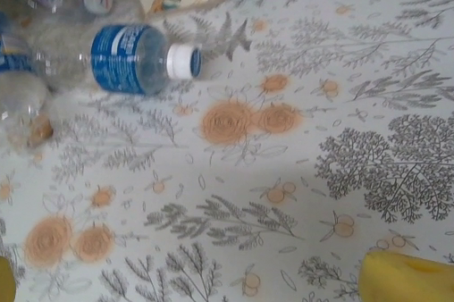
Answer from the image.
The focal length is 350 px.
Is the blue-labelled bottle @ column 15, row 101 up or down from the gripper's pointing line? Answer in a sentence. To aim directly at the blue-labelled bottle @ column 15, row 101, the end effector must shift, in its own frame, down.
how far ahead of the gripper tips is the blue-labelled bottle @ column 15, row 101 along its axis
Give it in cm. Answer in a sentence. Only counting the approach direction, the blue-labelled bottle @ column 15, row 101 is forward of the fingertip plane by 22.3 centimetres.
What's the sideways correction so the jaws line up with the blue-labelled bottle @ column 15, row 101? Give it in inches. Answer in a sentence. The TCP must translate sideways to align with the blue-labelled bottle @ column 15, row 101, by 5.8 inches to the left.
